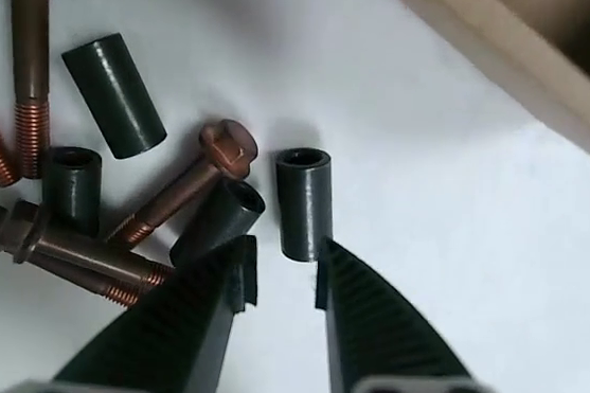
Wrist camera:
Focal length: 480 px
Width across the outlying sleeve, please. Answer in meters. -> 0.017 m
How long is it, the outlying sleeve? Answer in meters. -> 0.037 m
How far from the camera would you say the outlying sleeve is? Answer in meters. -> 0.144 m
